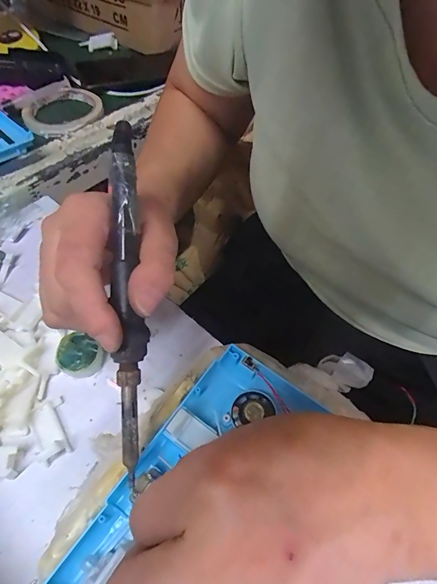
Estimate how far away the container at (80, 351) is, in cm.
27.1
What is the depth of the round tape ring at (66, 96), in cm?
44.6
